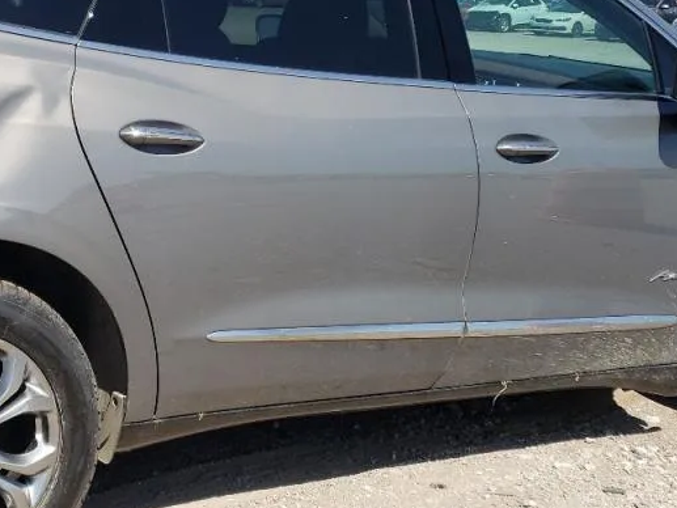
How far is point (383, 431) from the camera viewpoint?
4650mm

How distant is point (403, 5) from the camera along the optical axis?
388cm

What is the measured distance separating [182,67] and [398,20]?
784mm

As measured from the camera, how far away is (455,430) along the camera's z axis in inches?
187

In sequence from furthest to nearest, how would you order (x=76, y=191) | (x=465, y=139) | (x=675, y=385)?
1. (x=675, y=385)
2. (x=465, y=139)
3. (x=76, y=191)

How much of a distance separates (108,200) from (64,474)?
0.69 m

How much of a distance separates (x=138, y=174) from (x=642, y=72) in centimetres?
190

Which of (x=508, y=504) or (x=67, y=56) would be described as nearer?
(x=67, y=56)

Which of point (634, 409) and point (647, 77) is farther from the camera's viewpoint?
point (634, 409)

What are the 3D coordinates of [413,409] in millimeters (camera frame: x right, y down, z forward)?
(258, 552, 4894)

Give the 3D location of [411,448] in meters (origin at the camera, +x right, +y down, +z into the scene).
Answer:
(0.23, 0.64, 4.53)

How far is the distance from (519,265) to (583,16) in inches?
34.5

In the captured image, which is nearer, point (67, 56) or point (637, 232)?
point (67, 56)

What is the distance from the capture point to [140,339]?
132 inches

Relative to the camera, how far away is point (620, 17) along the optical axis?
4407mm

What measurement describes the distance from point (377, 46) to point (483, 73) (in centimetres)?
37

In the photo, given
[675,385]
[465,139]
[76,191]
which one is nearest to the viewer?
[76,191]

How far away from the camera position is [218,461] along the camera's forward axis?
4253mm

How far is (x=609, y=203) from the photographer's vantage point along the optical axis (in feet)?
13.8

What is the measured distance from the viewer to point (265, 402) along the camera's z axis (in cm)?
370

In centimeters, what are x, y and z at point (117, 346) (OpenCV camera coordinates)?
(-55, 23, 333)

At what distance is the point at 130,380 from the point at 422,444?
1468mm

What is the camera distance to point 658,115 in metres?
4.38
